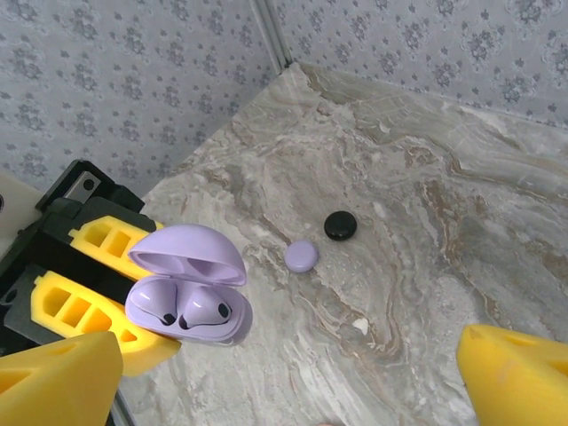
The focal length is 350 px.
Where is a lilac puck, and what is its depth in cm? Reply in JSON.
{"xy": [300, 257], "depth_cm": 50.6}
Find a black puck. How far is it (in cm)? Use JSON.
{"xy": [340, 226], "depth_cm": 51.5}
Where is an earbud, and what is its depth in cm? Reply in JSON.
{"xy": [206, 308], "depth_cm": 12.1}
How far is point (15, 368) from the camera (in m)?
0.071
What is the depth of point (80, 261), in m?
0.179
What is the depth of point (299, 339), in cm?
45.6
